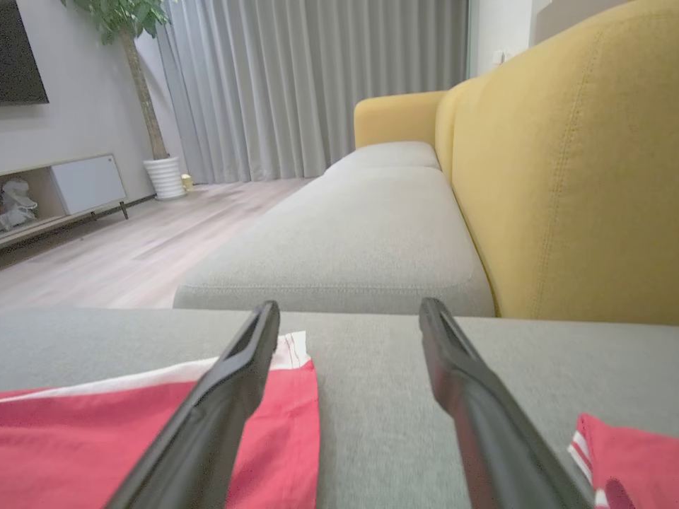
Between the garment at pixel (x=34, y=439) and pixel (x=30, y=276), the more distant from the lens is pixel (x=30, y=276).
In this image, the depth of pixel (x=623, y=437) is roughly 18 centimeters.
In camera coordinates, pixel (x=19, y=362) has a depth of 35 centimeters.
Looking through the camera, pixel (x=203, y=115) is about 386 centimeters away.
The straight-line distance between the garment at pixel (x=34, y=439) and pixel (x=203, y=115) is 418 centimeters.
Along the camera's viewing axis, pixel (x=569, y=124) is 38 centimeters out.
